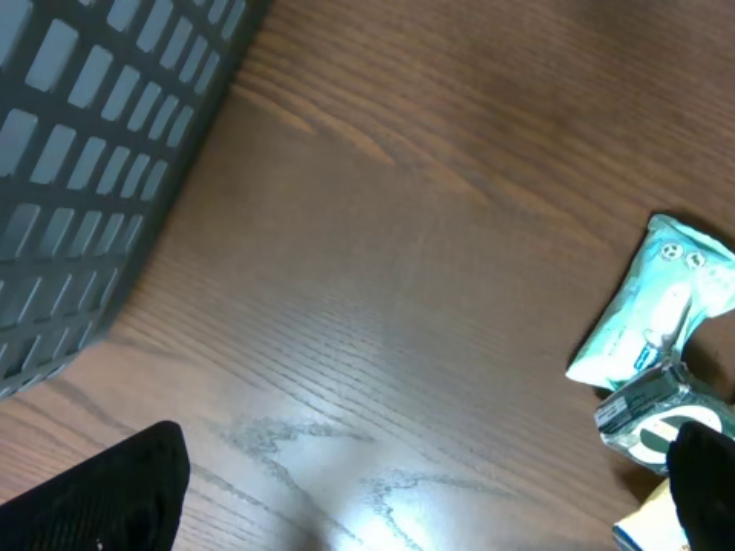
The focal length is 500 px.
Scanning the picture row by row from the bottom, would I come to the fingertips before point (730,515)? no
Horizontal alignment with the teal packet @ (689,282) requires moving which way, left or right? right
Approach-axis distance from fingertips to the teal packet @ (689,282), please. 207 mm
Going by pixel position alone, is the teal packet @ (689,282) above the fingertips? yes
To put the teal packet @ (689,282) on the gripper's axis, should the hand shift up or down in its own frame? down
